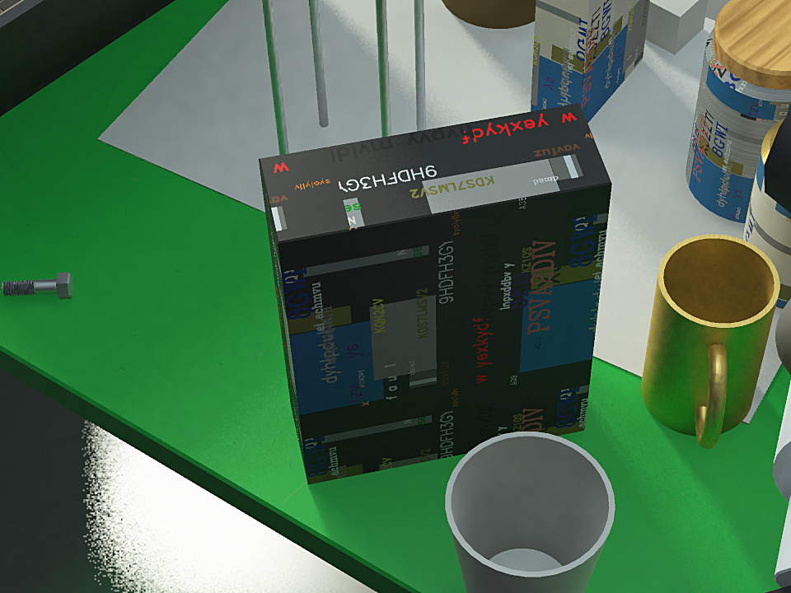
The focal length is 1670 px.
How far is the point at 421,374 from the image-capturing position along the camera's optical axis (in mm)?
910

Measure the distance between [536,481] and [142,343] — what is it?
0.28m

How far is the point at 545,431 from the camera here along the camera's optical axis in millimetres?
981

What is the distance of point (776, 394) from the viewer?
100.4 cm

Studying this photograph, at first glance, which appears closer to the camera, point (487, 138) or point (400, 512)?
point (487, 138)

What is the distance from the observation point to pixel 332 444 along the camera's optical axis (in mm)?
944

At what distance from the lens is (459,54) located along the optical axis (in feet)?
3.91

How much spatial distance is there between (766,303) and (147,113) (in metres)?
0.46

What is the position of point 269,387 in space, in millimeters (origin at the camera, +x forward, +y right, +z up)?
(1016, -76, -55)

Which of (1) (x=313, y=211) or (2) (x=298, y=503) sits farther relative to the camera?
(2) (x=298, y=503)

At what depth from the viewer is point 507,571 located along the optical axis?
823 mm

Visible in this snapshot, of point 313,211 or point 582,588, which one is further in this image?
point 582,588

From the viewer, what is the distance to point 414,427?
94.9cm

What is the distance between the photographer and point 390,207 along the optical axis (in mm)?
814

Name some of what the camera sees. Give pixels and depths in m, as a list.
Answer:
- bolt (41, 287): 1.055 m
- mug (706, 347): 0.917 m

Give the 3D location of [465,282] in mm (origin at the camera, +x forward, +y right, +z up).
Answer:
(856, 36, 7)

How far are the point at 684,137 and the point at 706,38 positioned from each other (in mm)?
101

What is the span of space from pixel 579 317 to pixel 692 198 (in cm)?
23.4
